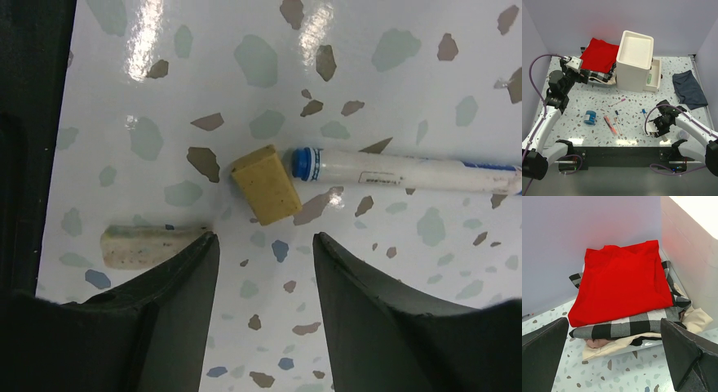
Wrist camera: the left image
what is distance of the white pen at (408,170) to the camera

14.3 centimeters

what is distance of the paler eraser at (142,246) to the camera

15.6 centimeters

what is distance of the spot at (23,245) to the camera

16.1 centimeters

what is distance of the beige eraser at (265,183) to the camera

14.2 centimeters

what is distance of the spot at (15,197) to the camera

14.5 centimeters

what is distance of the spot at (189,354) to the camera

9.4 centimeters

How far away from the viewer does the spot at (38,147) sit?

13.6 centimeters

